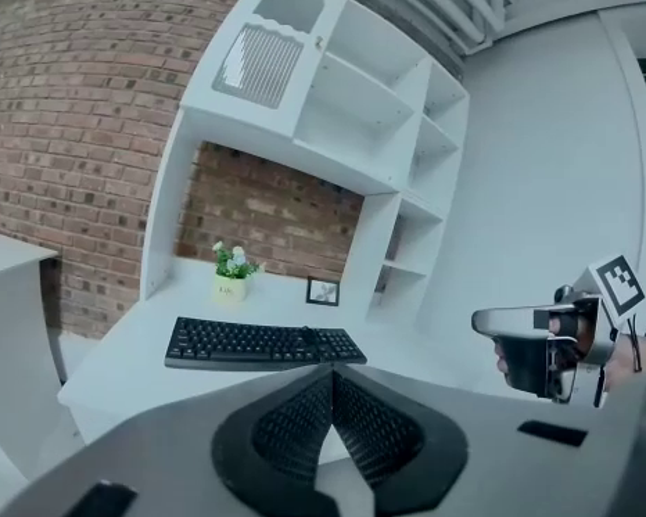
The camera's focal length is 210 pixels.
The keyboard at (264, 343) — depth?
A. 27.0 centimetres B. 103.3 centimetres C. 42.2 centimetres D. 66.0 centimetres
C
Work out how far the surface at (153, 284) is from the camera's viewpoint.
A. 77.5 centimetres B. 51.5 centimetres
B
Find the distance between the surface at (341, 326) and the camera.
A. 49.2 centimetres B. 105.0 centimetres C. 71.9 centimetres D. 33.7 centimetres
C
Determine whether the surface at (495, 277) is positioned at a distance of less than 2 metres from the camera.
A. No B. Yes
B
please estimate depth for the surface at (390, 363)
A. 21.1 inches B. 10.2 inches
A
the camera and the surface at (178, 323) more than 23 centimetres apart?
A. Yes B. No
A
